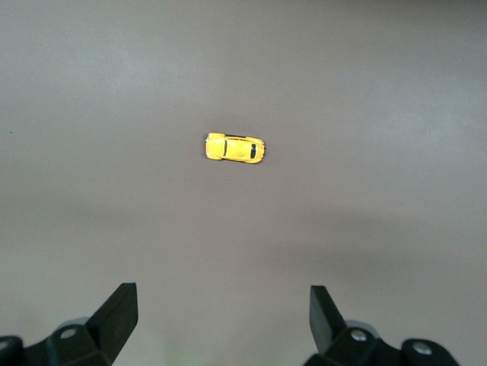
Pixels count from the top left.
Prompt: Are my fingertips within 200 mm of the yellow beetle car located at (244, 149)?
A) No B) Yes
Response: A)

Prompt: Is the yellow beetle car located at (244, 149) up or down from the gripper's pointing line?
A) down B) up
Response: B)

